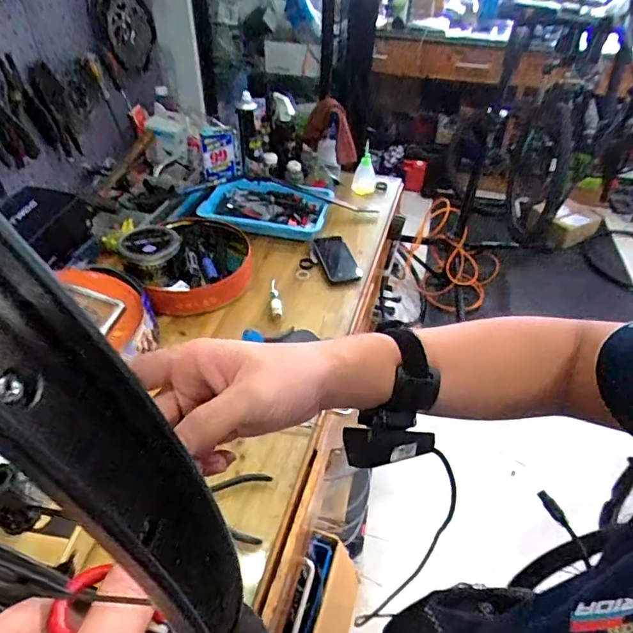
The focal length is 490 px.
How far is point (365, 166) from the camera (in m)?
1.319
